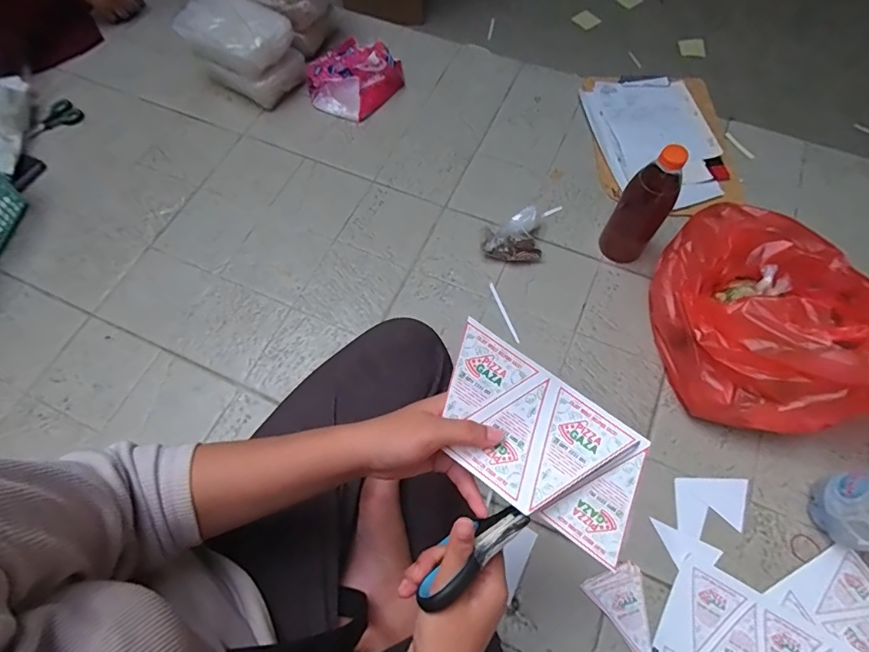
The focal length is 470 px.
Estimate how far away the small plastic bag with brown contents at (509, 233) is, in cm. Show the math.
Edges: (482, 250), (541, 250)
Physical size ≈ 9.2 cm
Apparent size = 541 - 482 = 59 px
Distance = focal length * physical size / apparent size = 470 * 9.2 / 59 = 73.3 cm
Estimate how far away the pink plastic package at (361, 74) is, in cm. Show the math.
Edges: (314, 107), (392, 54)
Physical size ≈ 17.4 cm
Apparent size = sqrt((392 - 314)^2 + (107 - 54)^2) = 94 px
Distance = focal length * physical size / apparent size = 470 * 17.4 / 94 = 87.0 cm
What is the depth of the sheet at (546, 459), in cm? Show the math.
Edges: (469, 317), (611, 568)
Physical size ≈ 20.5 cm
Apparent size = sqrt((611 - 469)^2 + (568 - 317)^2) = 288 px
Distance = focal length * physical size / apparent size = 470 * 20.5 / 288 = 33.5 cm
